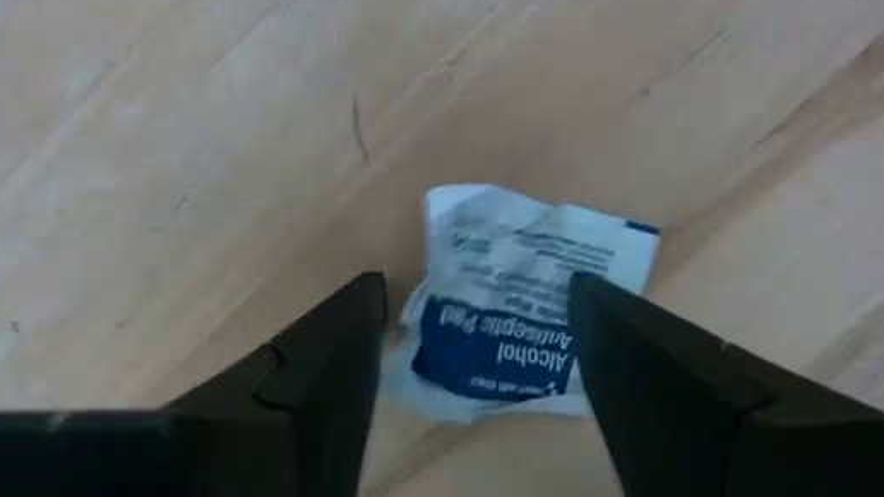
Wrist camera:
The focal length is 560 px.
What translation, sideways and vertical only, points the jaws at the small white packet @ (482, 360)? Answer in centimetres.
right: 0.2 centimetres, then down: 1.0 centimetres
